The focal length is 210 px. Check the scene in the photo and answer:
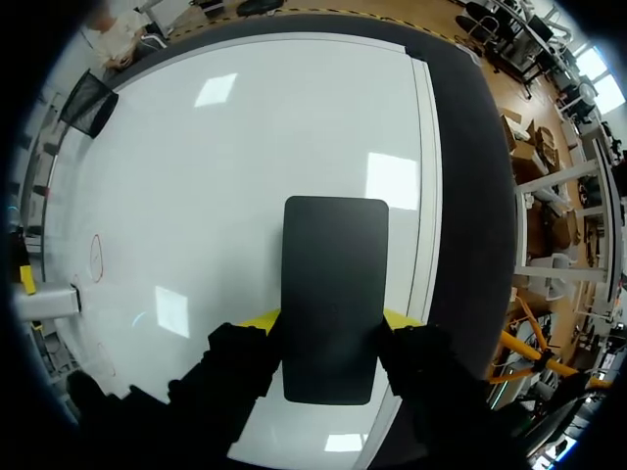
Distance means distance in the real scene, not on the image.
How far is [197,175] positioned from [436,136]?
187 mm

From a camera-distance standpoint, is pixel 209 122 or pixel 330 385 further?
pixel 209 122

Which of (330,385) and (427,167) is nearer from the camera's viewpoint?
(330,385)

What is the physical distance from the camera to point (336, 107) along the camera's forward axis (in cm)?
13.3

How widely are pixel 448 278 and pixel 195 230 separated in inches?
7.32

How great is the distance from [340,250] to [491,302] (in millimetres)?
153

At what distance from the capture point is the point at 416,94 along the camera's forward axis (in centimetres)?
13.6

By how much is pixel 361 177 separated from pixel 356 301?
81 millimetres

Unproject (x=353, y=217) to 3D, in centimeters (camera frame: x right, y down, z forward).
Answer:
(1.2, -0.8, 8.8)

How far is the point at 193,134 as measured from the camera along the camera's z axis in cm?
13.1

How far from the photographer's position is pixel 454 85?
0.139 meters

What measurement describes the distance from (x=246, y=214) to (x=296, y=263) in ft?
0.205

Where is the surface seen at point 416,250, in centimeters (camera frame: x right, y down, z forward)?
(6.1, 1.0, 12.9)

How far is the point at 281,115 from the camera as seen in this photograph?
13.2cm

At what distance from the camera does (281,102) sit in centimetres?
13.3

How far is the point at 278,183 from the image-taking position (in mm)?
129

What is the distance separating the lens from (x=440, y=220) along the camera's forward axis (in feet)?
0.426

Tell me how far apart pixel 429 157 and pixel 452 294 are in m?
0.104

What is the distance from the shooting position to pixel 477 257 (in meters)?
0.131

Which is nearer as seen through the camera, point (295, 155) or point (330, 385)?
point (330, 385)

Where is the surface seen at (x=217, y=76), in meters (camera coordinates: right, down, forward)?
(-0.105, -0.154, 0.135)
